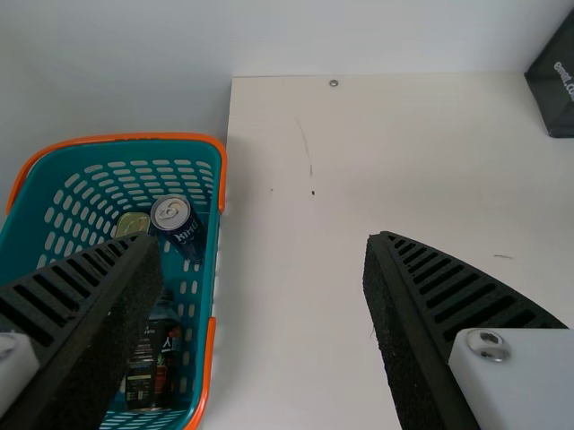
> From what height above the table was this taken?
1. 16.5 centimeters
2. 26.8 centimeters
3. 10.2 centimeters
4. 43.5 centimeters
4
